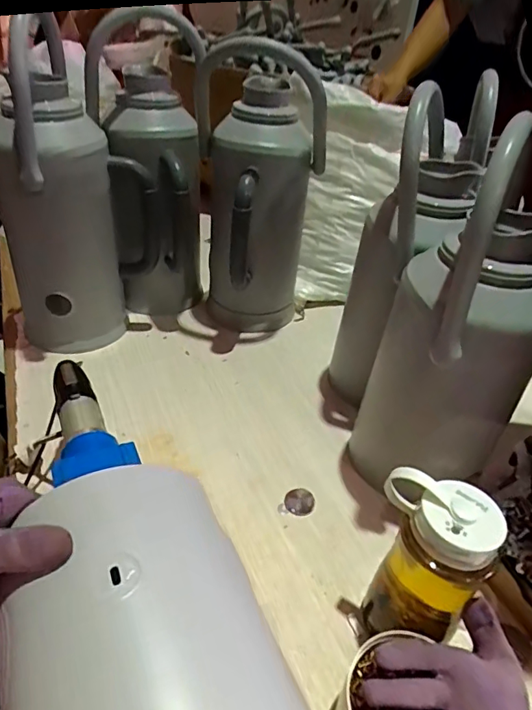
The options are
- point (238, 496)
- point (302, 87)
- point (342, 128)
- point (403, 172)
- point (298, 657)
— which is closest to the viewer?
point (298, 657)

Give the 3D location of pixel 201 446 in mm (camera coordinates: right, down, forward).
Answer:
(-89, 126, 669)

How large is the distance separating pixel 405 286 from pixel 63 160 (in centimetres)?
43.2

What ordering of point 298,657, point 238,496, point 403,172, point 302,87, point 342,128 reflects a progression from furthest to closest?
1. point 342,128
2. point 302,87
3. point 238,496
4. point 403,172
5. point 298,657

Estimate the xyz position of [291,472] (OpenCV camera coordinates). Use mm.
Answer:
(34, 156, 646)

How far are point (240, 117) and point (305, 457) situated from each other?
0.48 metres

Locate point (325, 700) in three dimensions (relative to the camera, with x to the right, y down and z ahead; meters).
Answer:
(0.053, 0.308, 0.433)

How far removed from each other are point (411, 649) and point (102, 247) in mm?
686

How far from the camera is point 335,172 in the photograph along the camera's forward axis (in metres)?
0.87

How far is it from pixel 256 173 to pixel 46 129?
28.1 cm

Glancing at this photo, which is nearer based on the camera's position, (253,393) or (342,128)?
(253,393)

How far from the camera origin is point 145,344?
823 millimetres

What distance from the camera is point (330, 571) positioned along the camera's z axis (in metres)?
0.53

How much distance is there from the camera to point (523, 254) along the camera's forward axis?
0.43 m

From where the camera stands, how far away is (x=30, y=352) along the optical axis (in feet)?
2.63

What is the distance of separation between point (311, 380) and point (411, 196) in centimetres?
33.8

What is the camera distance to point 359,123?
0.84 metres

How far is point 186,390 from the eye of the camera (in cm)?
75.2

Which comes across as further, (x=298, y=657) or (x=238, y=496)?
(x=238, y=496)

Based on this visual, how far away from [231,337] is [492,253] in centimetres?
51.4

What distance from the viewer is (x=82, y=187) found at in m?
0.62

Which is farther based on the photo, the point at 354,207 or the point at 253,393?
the point at 354,207

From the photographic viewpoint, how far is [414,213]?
541 millimetres
